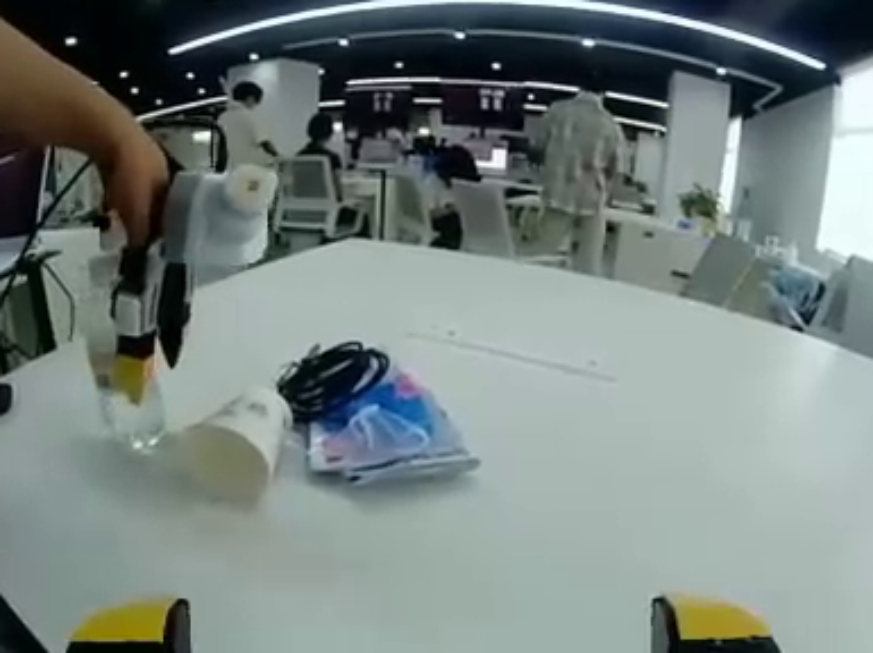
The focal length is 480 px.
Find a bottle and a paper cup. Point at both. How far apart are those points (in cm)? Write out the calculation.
Bottle: pixel (132, 413), depth ≈ 36.3 cm
Paper cup: pixel (234, 443), depth ≈ 32.0 cm
Difference in the image plane ≈ 11.9 cm
Depth difference = 36.3 − 32.0 = 4.3 cm
Straight-line distance = √(difference in the image plane² + depth difference²) = √(11.9² + 4.3²) = 12.7 cm
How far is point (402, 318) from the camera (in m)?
0.71
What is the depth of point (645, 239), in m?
2.85
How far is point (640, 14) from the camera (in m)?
2.80
